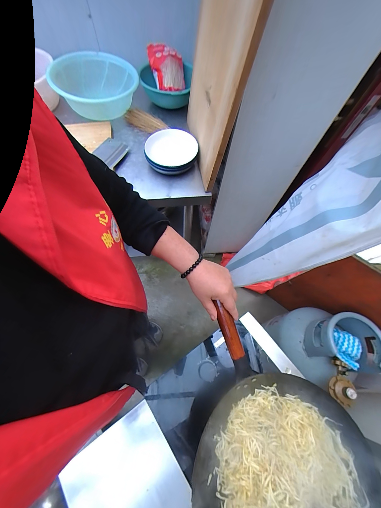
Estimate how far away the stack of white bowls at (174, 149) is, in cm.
78.3
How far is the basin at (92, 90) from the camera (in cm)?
90.7
